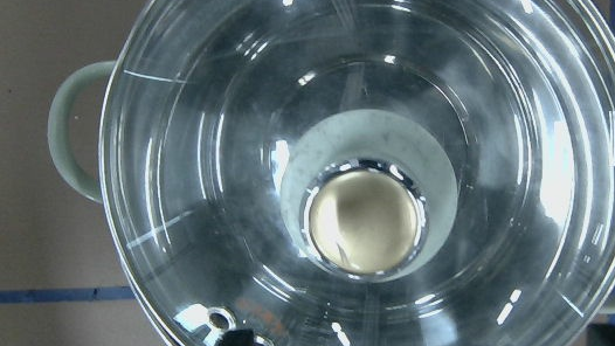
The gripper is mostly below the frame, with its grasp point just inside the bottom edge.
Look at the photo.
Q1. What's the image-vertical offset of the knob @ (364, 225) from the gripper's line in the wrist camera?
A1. up: 2.8 cm

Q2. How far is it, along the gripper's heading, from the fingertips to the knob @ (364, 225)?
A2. 2.6 cm

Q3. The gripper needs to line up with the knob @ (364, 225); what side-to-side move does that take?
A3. left: 1.6 cm

